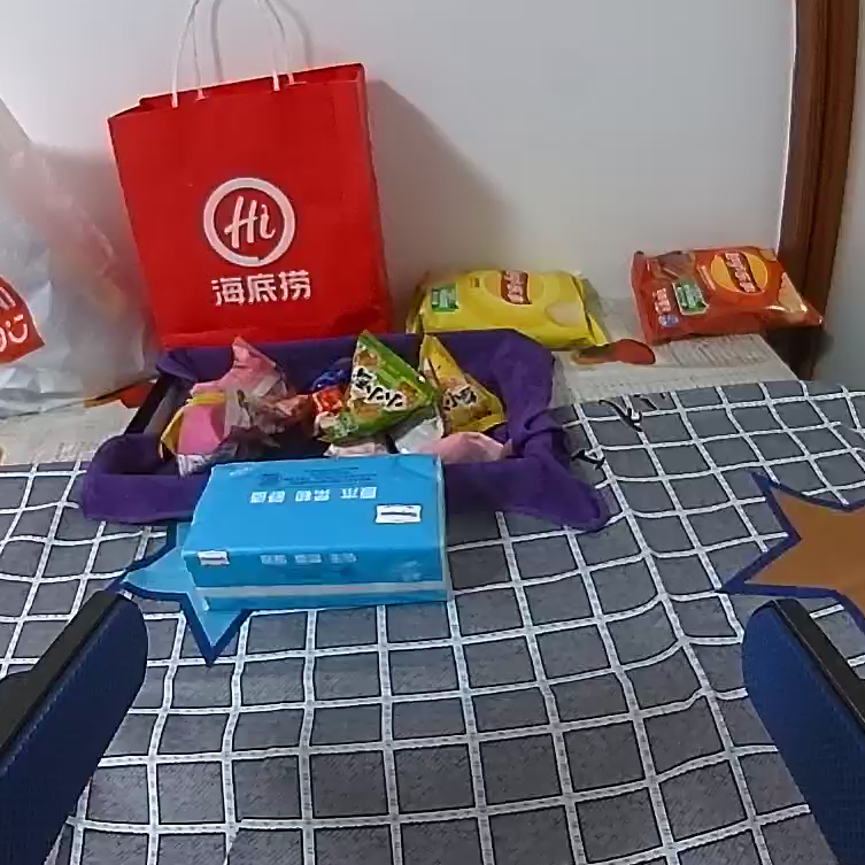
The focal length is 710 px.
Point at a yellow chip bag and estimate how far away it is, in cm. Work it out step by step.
Position in the image: (543, 308)
Edges: (416, 304), (589, 312)
Size in pixels = √((589 - 416)² + (312 - 304)²) = 173 px
Actual size ≈ 17.1 cm
Depth = focal length · actual size / size in pixels = 710 · 17.1 / 173 = 70.2 cm
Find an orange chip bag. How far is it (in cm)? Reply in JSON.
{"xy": [690, 293], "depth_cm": 69.4}
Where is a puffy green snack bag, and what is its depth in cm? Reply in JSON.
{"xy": [384, 391], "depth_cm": 51.2}
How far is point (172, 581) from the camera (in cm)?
44.2
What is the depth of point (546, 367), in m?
0.608
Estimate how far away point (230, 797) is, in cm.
30.3
